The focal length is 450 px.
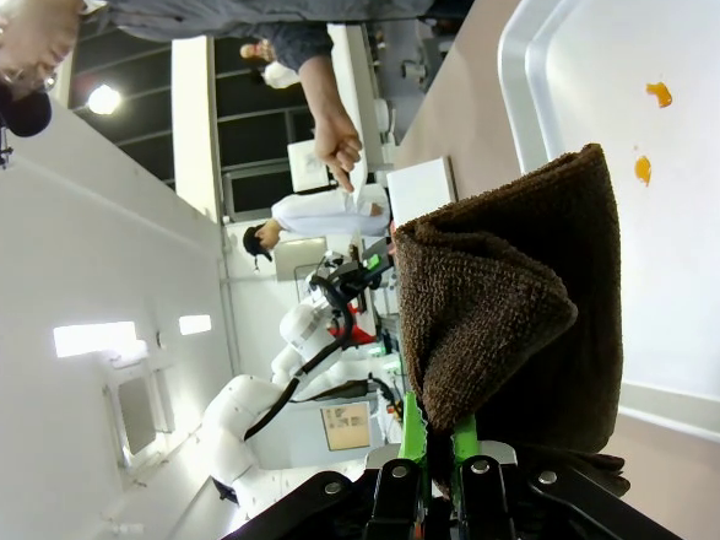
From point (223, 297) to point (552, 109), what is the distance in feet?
19.130

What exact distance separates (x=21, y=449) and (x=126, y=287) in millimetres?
1728

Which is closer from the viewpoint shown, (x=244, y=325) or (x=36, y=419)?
(x=36, y=419)

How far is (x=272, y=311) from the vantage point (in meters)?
5.980

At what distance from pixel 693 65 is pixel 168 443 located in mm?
3715

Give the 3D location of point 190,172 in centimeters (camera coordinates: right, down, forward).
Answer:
(-226.4, -132.8, 564.2)

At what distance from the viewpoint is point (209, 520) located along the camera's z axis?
3.413m

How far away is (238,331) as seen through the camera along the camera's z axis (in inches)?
230.90

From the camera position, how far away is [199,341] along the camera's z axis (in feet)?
14.837

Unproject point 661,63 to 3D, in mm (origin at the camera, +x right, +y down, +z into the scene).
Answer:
(196, -137, 223)

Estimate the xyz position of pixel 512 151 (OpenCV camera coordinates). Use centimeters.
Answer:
(17.3, -13.6, 48.0)

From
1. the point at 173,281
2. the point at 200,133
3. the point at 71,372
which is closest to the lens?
the point at 71,372

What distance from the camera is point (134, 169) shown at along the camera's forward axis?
3477 mm

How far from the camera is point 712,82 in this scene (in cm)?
18.4

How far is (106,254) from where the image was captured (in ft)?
9.180

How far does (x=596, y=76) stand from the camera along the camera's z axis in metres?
0.298

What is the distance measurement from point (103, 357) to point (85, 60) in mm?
4998

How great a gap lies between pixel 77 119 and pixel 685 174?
327.6cm

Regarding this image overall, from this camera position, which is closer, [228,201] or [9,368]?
[9,368]

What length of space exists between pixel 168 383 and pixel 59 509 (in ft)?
6.110

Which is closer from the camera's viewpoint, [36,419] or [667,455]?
[667,455]

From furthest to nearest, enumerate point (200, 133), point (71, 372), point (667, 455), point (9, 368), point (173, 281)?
point (200, 133), point (173, 281), point (71, 372), point (9, 368), point (667, 455)

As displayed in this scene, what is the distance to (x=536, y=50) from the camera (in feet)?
1.237
